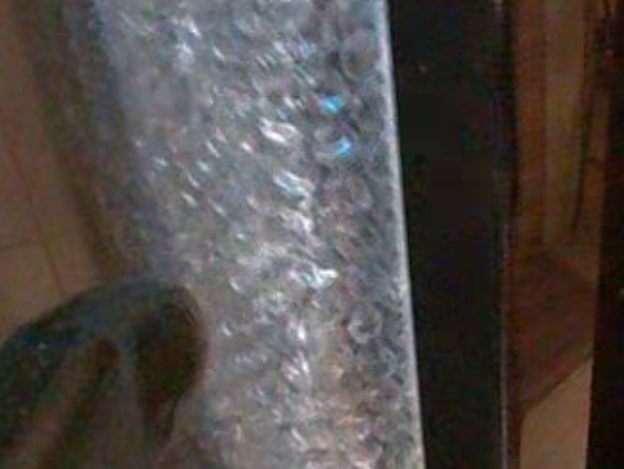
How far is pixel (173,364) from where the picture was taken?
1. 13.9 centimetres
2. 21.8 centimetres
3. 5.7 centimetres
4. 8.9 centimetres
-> 4. 8.9 centimetres
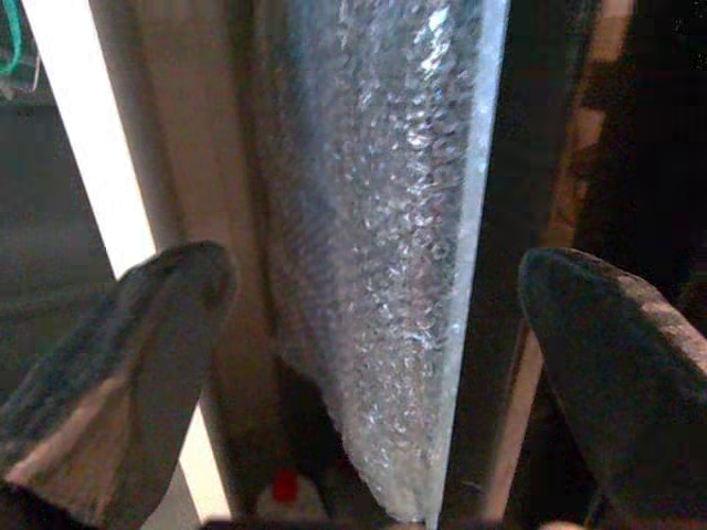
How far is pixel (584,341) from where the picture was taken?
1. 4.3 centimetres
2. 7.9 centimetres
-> 2. 7.9 centimetres
